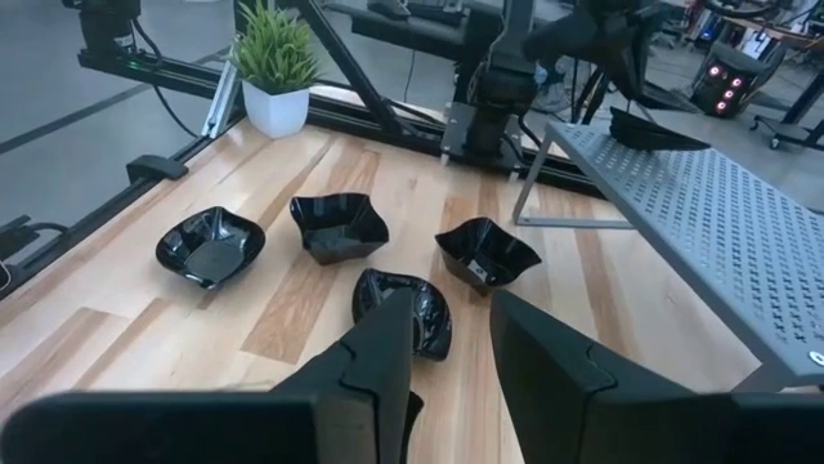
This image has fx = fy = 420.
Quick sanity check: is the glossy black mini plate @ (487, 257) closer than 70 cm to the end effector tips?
Yep.
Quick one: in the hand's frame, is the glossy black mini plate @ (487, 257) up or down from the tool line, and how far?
13.0 cm down.
